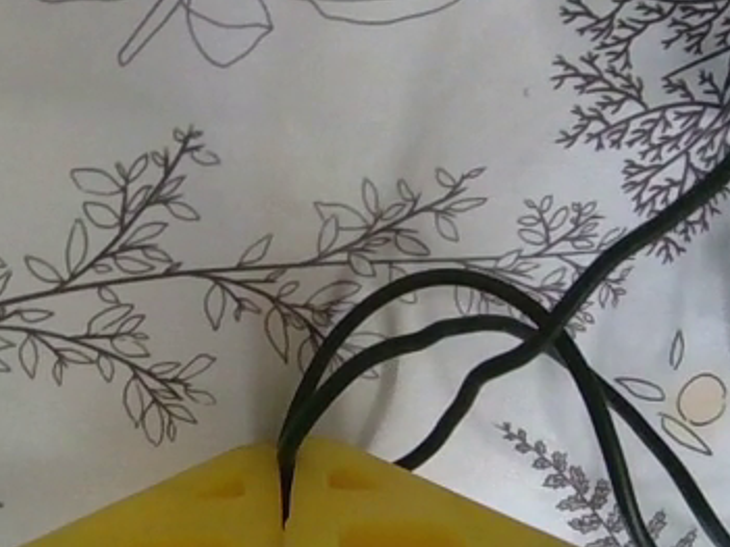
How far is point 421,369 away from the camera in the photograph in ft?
0.33

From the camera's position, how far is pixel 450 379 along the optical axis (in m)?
0.10

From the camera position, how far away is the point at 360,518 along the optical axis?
7.6 centimetres

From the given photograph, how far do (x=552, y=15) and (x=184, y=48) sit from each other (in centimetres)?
4.2

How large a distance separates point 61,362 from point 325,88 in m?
0.04

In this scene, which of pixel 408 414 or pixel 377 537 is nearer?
pixel 377 537

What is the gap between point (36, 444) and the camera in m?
0.09

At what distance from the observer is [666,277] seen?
106mm

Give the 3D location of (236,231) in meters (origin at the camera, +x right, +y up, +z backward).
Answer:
(-0.014, 0.005, -0.088)

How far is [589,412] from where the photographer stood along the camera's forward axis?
108 millimetres

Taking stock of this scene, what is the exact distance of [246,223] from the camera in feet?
0.29

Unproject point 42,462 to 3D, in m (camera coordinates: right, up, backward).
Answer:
(-0.036, -0.021, -0.088)

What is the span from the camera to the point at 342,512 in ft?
0.25

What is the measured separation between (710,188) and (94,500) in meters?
0.08

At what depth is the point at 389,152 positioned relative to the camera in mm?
91

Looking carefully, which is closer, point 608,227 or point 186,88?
point 186,88

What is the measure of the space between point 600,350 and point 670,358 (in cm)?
1.0

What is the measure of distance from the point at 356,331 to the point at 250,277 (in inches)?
0.56

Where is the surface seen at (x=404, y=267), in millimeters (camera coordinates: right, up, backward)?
(4, 1, -95)

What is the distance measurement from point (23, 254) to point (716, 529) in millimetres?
96
